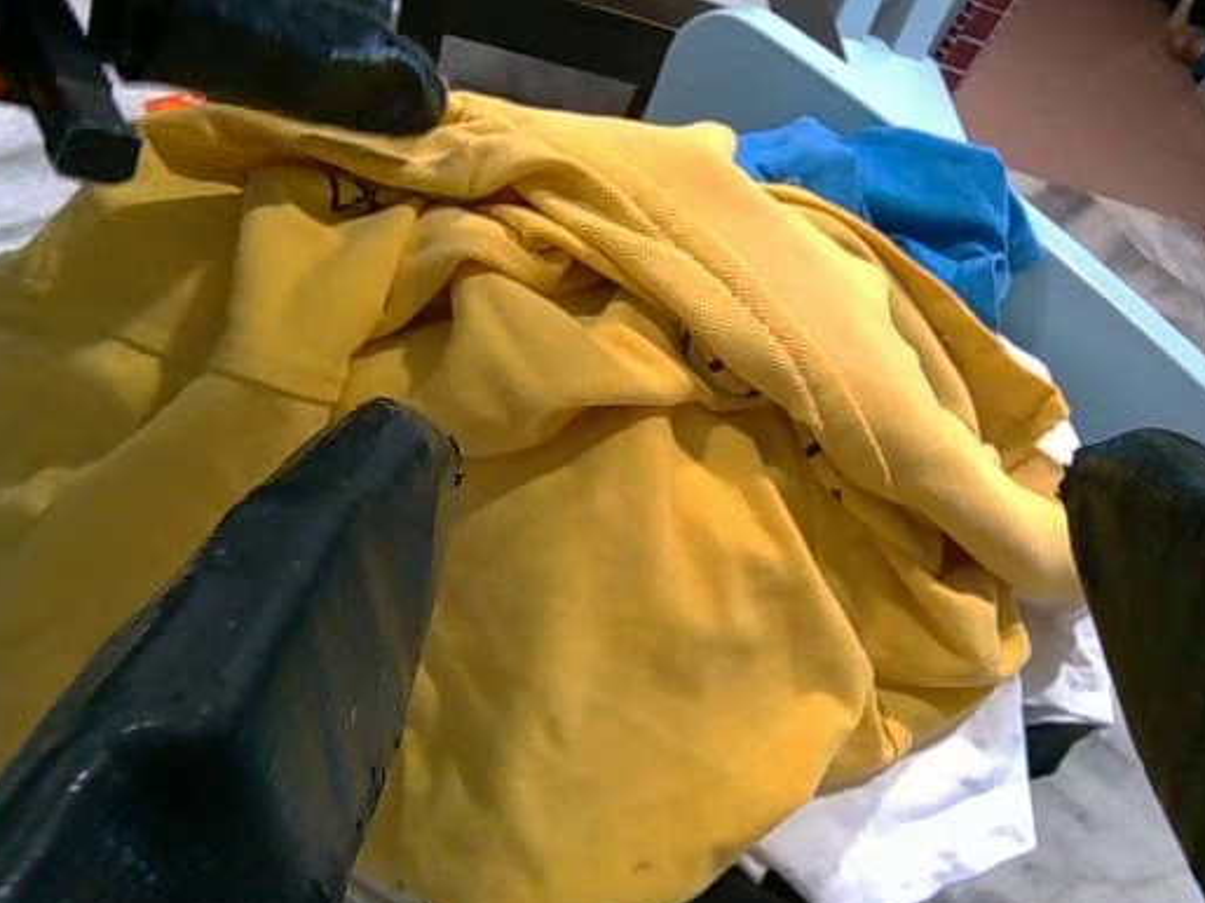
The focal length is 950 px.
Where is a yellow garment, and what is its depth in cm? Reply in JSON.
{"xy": [758, 507], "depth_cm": 22.5}
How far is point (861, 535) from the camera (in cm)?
25.2
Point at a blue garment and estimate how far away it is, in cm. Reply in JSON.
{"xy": [936, 191], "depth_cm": 40.1}
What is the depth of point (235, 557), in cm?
6.7
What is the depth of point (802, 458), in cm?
23.9
